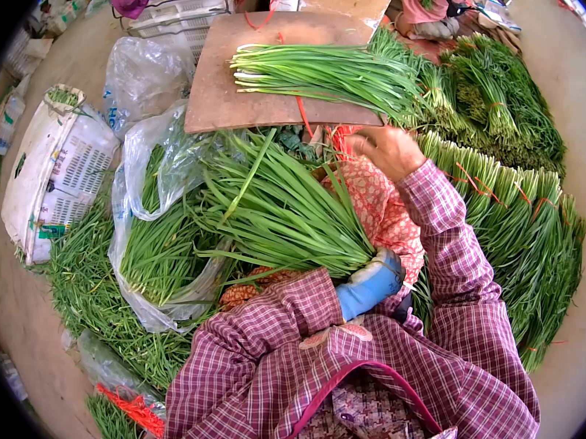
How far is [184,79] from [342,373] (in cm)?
98.0

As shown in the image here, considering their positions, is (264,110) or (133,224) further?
(133,224)

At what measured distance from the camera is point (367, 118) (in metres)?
0.414

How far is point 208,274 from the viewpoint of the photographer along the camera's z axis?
52.2 centimetres

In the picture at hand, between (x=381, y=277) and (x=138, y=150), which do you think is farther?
(x=138, y=150)

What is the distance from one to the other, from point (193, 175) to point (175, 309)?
362 mm

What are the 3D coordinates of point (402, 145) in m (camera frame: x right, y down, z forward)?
(0.139, -0.094, 0.250)

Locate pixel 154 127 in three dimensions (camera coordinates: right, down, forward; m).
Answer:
(-0.308, -0.197, 0.396)

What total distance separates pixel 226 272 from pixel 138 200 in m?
0.297

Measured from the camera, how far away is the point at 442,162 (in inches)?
25.62

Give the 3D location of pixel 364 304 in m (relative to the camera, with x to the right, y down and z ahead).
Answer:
(0.110, 0.134, 0.321)

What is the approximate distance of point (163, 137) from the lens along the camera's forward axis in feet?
1.318

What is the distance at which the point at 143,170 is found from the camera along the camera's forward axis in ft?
1.432

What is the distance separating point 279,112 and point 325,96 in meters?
0.104

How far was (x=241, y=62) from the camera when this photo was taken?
35.3 centimetres

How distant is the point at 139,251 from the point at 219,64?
48.7 cm

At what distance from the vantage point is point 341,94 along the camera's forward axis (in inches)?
16.08

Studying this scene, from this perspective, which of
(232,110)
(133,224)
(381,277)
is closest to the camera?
(381,277)

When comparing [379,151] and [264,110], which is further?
[264,110]

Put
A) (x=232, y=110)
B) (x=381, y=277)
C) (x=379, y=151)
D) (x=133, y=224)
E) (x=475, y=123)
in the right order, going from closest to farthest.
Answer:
(x=379, y=151) < (x=381, y=277) < (x=232, y=110) < (x=133, y=224) < (x=475, y=123)

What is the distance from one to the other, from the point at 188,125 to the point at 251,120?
131mm

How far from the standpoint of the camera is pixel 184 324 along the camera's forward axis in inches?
22.65

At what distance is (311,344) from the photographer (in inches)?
10.48
